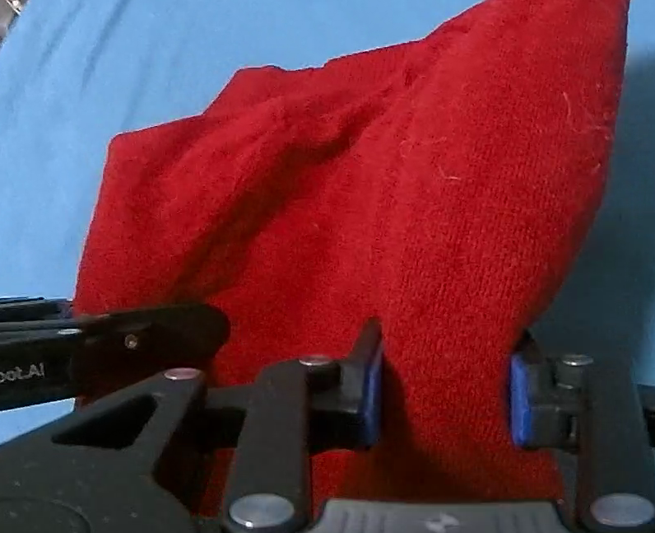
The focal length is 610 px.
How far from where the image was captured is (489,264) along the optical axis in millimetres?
126

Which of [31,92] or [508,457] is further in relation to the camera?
[31,92]

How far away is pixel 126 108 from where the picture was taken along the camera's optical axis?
0.462m

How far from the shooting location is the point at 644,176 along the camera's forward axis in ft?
0.695

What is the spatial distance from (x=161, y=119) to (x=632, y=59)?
0.313m

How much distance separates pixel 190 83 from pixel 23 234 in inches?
7.77

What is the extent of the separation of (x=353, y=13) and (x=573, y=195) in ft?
0.890

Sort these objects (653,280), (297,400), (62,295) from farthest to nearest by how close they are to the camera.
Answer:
(62,295) > (653,280) > (297,400)

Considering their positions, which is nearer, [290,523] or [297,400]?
[290,523]

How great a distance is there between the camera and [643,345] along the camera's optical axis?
0.619 ft

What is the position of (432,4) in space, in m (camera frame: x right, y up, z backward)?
(0.056, 0.148, -0.321)

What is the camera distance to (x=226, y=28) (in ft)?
1.417

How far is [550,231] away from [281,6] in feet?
1.119

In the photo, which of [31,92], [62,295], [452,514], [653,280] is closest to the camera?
[452,514]

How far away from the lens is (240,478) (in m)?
0.071

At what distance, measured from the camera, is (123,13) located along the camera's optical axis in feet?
1.861

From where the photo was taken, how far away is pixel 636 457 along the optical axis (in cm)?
6.6

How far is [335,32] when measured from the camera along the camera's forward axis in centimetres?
35.5

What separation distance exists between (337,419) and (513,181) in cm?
6.7

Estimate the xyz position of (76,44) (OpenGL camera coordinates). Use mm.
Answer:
(-283, 231, -602)

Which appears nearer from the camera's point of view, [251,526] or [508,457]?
[251,526]

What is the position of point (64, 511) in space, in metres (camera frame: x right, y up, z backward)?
(-0.030, -0.027, -0.061)

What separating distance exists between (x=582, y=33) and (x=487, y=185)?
0.052 m
